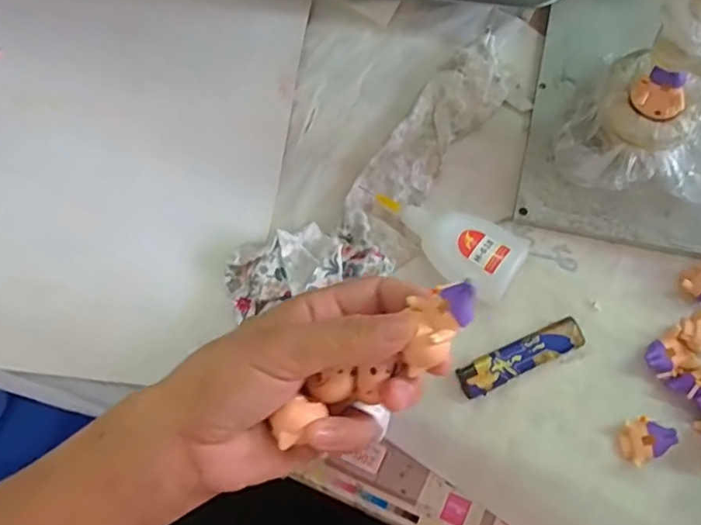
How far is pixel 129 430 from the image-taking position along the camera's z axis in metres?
0.277

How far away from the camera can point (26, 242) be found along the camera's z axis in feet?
1.396

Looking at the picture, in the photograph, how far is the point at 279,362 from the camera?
0.840ft

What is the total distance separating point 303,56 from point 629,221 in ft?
0.841

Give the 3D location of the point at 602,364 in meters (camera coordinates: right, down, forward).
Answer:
(0.157, 0.063, 0.346)

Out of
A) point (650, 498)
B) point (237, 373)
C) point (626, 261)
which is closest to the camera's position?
point (237, 373)

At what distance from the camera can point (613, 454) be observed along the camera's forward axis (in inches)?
13.00

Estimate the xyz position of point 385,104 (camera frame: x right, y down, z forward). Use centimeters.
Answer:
(2.7, -11.2, 41.2)

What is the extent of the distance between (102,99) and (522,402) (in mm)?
352

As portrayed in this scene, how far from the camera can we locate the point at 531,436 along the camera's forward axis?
1.115 feet

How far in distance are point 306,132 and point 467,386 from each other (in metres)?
0.204

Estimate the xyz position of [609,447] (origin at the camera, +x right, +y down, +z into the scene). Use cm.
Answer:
(15.4, 11.0, 33.2)

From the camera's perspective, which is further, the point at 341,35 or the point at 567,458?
the point at 341,35

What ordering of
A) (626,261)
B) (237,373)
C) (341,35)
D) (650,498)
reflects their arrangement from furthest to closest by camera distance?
(341,35) > (626,261) > (650,498) > (237,373)

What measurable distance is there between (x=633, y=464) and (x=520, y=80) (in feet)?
0.870

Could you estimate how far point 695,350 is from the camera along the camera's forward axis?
1.070ft

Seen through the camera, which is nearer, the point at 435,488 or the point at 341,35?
the point at 435,488

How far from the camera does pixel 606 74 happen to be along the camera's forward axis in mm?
348

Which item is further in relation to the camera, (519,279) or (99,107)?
(99,107)

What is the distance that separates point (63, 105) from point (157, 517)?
296 millimetres

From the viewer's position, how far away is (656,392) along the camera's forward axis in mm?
336

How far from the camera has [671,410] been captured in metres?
0.332

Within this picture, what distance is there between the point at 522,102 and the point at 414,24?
103 mm
